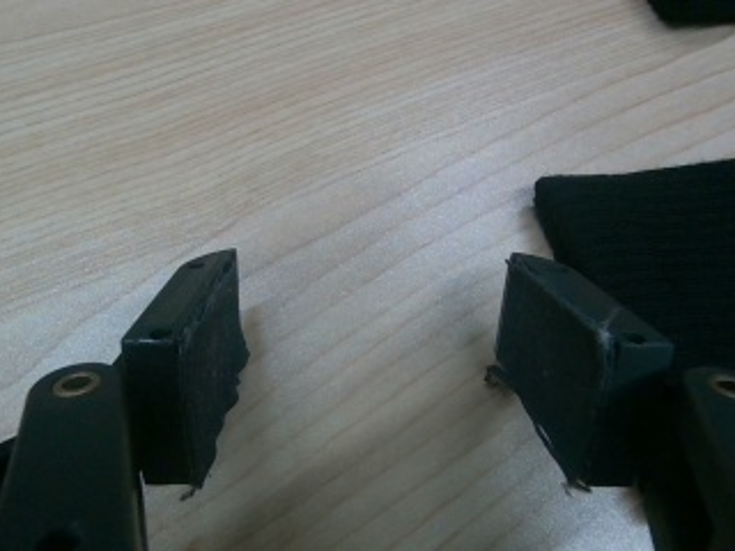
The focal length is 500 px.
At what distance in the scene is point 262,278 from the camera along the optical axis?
11.5 centimetres

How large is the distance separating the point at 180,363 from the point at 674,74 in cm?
15.7

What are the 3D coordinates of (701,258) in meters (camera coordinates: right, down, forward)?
(0.076, -0.004, 0.119)

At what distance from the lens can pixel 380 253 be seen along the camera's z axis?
119 mm

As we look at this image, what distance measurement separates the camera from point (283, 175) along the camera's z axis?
0.13 metres

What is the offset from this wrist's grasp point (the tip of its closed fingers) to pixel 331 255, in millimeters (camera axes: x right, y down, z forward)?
(-9, -12, 4)

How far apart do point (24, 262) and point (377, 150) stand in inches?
3.60

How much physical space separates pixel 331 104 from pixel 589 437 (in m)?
0.10

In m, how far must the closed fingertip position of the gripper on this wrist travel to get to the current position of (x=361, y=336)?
0.007

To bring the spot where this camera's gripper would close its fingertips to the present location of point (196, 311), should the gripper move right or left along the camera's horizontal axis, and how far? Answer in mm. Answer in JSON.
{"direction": "left", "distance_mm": 25}

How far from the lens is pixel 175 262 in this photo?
115mm

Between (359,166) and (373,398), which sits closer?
(373,398)

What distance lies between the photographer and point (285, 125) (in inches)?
5.22

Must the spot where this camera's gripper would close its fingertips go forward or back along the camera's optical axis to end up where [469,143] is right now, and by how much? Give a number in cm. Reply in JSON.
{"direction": "forward", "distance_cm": 2.0}

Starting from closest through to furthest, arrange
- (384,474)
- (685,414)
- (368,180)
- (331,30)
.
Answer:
(685,414)
(384,474)
(368,180)
(331,30)

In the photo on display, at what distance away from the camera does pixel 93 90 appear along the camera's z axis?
0.13 m

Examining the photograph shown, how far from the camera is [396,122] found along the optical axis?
135 millimetres

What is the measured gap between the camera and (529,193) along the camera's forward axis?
129 millimetres

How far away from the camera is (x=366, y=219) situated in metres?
0.12

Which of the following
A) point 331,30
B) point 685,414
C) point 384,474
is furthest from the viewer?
point 331,30

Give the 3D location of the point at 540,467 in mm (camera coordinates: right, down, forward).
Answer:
(35, 39, 103)

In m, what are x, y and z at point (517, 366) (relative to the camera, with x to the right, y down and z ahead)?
(0.027, 0.016, 0.092)

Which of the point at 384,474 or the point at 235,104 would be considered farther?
the point at 235,104

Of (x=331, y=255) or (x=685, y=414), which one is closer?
(x=685, y=414)

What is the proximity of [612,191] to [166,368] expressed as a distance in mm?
110

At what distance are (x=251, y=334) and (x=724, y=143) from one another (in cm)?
13.3

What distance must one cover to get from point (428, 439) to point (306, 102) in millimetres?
92
